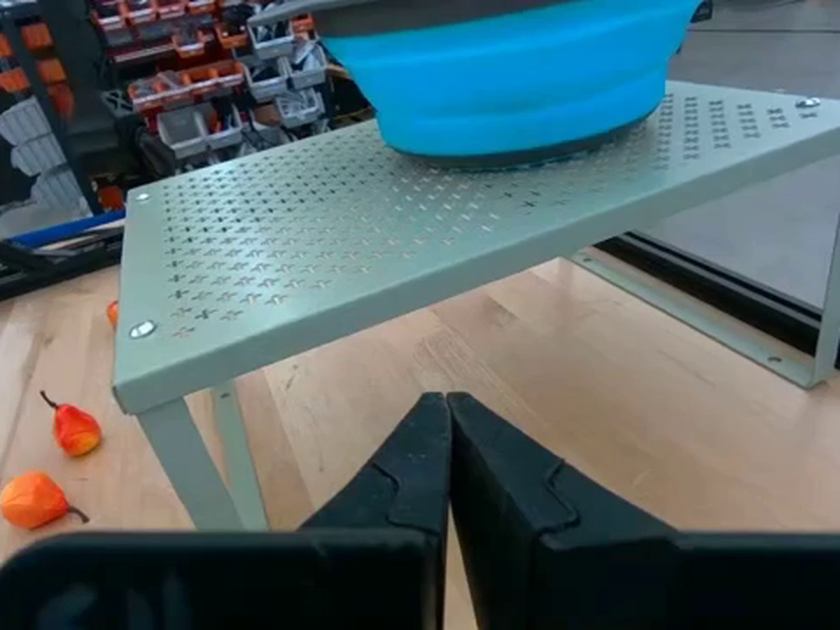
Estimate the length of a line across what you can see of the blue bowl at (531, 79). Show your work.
Physical span ~ 13.0 cm
Edge pixels: (369, 100), (668, 61)
Span in pixels = sqrt((668 - 369)**2 + (100 - 61)**2) = 302 px
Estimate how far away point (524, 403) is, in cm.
34.5
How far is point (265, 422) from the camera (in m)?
0.379
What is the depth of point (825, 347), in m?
0.305
